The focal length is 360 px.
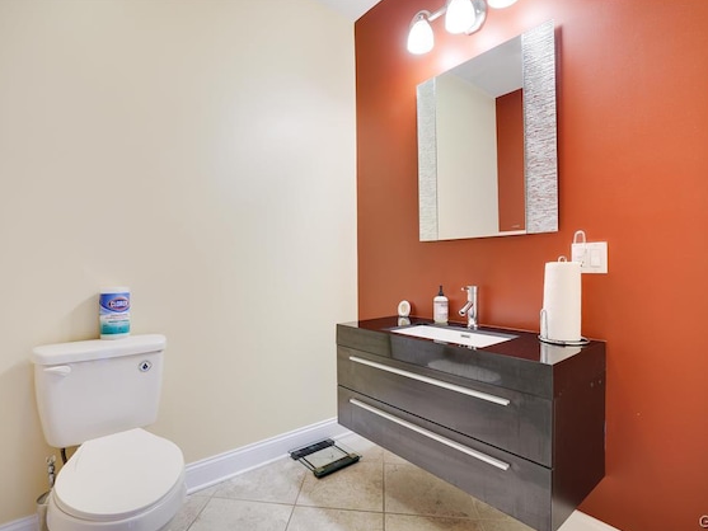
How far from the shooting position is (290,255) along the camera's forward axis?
211 centimetres

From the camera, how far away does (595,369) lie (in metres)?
1.32

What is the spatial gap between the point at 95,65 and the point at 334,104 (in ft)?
4.27

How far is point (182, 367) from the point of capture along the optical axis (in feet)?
5.61

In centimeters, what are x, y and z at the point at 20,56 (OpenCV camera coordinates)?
(-128, -80, 133)

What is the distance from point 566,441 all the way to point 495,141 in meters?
1.26

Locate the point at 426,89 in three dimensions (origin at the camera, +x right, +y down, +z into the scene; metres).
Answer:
(0.39, -0.96, 2.00)

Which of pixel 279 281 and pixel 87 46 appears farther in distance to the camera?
pixel 279 281

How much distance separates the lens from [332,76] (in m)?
2.33

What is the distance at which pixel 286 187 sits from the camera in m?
2.08

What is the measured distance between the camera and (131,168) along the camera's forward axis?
1571mm

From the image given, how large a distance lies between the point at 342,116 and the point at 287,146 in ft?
1.70

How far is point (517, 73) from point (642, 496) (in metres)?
1.71

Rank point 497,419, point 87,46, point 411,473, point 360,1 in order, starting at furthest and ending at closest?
point 360,1 > point 411,473 > point 87,46 > point 497,419

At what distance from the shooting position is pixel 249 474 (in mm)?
1869

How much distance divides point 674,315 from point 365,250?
1555 millimetres

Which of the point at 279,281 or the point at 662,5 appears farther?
the point at 279,281

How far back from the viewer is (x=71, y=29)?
144 cm

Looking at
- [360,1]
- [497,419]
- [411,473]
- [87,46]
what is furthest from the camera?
[360,1]

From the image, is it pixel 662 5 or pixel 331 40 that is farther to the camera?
pixel 331 40

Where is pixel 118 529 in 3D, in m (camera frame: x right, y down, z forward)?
(-0.60, 0.67, 0.90)

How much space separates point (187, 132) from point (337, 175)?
941 mm

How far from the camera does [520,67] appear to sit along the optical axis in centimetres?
161
